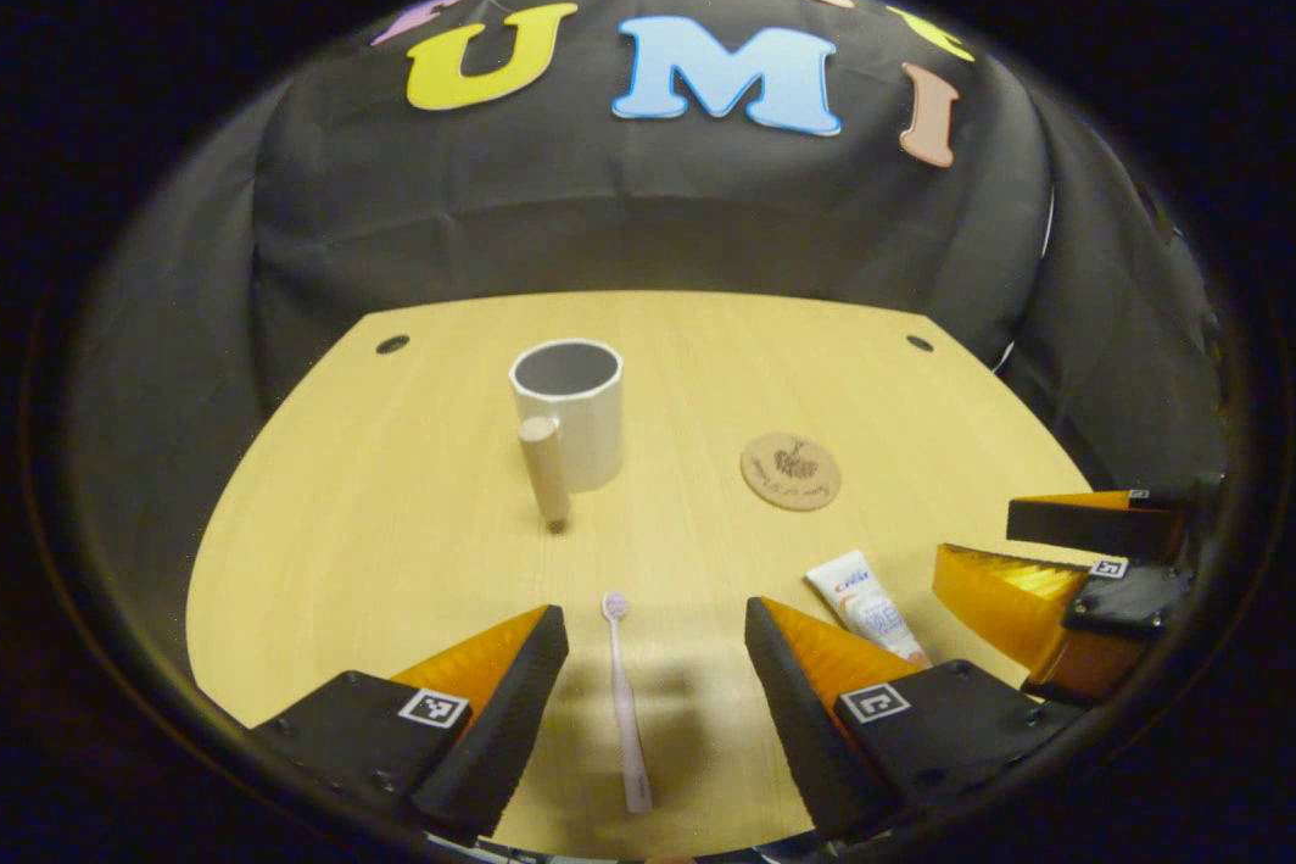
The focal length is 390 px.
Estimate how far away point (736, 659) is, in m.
0.227
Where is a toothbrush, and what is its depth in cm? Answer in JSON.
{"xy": [614, 603], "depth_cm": 25.9}
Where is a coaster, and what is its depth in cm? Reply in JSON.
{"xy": [787, 466], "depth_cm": 37.1}
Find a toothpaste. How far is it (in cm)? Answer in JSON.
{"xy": [864, 624], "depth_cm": 21.6}
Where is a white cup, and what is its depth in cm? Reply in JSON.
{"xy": [565, 372], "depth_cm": 32.7}
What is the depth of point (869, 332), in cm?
58.7
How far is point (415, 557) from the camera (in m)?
0.284
